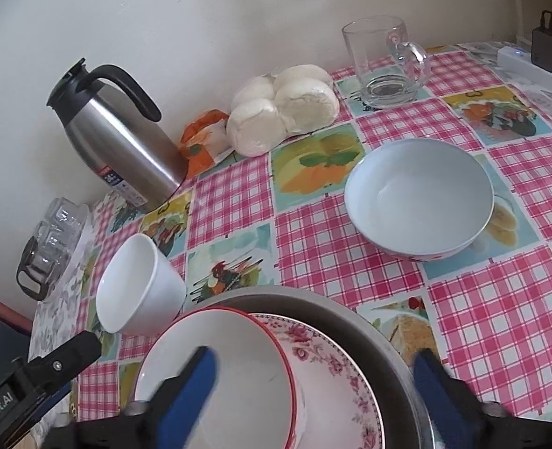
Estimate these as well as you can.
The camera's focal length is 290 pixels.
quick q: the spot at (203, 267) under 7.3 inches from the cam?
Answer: No
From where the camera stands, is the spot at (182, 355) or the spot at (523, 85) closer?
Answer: Looking at the spot at (182, 355) and the spot at (523, 85), the camera sits closer to the spot at (182, 355).
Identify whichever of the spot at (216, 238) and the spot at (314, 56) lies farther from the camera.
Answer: Given the spot at (216, 238) and the spot at (314, 56), the farther one from the lens is the spot at (314, 56).
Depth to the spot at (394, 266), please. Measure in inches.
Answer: The spot at (394, 266) is at a depth of 8.7 inches.
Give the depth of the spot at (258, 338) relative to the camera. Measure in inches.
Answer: The depth at the spot at (258, 338) is 6.1 inches.
